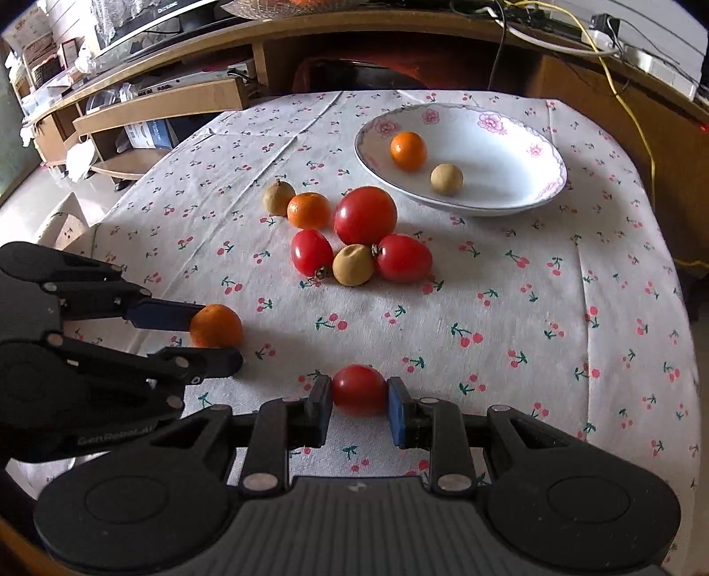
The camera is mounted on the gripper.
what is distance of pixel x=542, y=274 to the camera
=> About 0.20 metres.
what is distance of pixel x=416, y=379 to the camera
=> About 0.17 metres.
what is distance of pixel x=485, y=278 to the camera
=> About 0.20 metres.
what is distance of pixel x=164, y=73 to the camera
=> About 0.49 metres.
